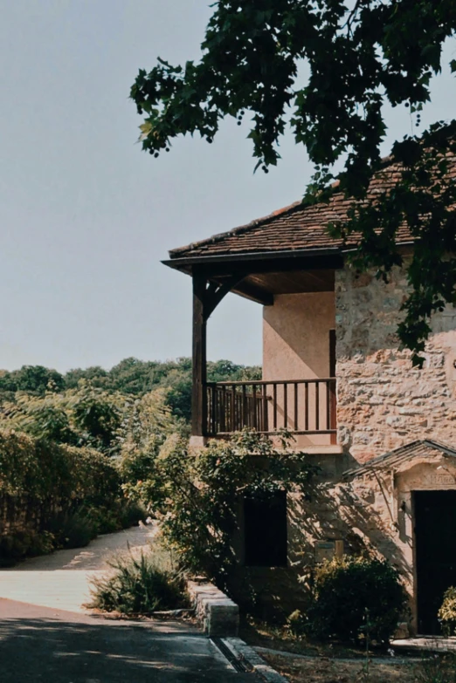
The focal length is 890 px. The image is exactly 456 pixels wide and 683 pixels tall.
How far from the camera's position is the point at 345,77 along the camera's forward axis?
911 cm

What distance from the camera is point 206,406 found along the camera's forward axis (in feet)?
48.6

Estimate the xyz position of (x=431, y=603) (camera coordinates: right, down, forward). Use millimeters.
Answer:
(3169, 4071, 13758)

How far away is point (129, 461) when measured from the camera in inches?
547

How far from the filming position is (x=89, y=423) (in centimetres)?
2584

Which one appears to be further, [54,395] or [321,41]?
[54,395]

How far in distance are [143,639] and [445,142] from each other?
6540mm

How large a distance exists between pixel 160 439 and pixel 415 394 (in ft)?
14.5

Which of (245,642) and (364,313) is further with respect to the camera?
(364,313)

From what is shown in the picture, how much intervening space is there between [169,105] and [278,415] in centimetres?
1018

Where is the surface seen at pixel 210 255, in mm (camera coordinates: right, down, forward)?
(-286, -1450, 14844)

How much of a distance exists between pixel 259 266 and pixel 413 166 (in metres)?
5.29

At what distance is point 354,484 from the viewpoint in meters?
14.1

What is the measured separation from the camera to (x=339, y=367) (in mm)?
14531

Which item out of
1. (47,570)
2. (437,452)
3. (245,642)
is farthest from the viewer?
(47,570)

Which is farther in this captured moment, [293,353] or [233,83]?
[293,353]

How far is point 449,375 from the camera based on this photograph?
13.9 metres

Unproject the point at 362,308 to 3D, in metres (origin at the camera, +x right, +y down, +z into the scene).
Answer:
(2.21, -0.54, 14.48)

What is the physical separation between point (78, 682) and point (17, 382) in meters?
47.1

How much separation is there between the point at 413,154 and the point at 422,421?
18.3ft

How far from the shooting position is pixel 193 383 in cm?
1481

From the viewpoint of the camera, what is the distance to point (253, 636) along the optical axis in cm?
1202

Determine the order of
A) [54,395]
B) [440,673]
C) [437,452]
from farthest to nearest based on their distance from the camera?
[54,395] > [437,452] > [440,673]
